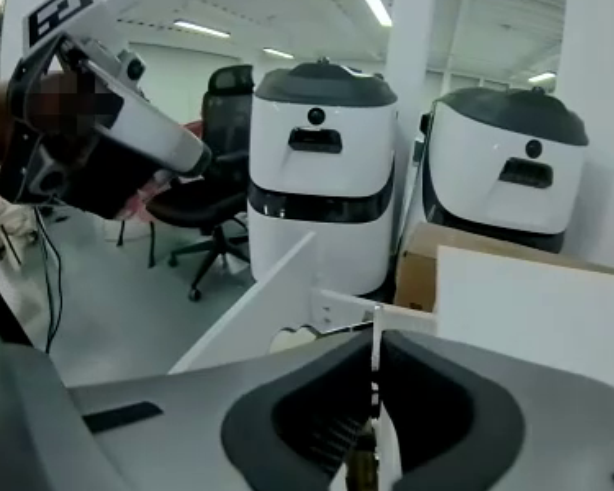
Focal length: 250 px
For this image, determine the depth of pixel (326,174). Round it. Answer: around 78 centimetres
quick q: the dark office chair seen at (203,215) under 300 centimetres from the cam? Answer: yep
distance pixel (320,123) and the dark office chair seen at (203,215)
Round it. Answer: around 77 centimetres
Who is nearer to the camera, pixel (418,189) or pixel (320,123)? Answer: pixel (320,123)
